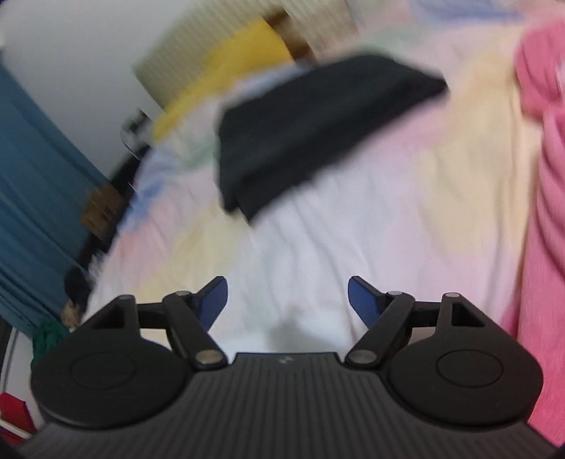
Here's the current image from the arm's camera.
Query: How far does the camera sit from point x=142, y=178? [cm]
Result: 94.2 cm
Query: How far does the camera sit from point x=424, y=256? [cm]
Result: 20.9 cm
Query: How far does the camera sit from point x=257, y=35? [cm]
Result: 83.1 cm
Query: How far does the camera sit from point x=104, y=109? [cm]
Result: 138.2 cm
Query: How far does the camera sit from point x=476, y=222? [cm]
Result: 18.9 cm
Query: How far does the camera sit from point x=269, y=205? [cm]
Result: 38.6 cm
